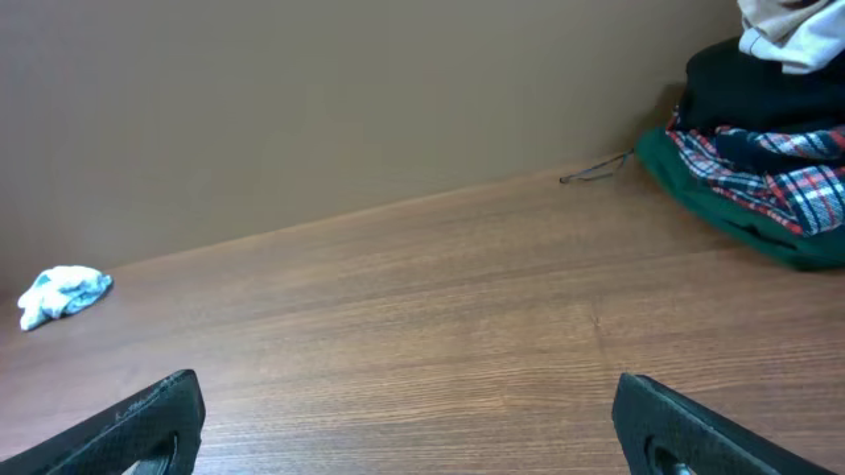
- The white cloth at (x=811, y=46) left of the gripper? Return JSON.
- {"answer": false}
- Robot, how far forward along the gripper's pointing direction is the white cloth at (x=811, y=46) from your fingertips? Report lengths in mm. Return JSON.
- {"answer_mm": 257}
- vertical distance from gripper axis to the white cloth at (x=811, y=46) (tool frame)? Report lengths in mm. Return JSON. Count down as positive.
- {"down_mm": -68}
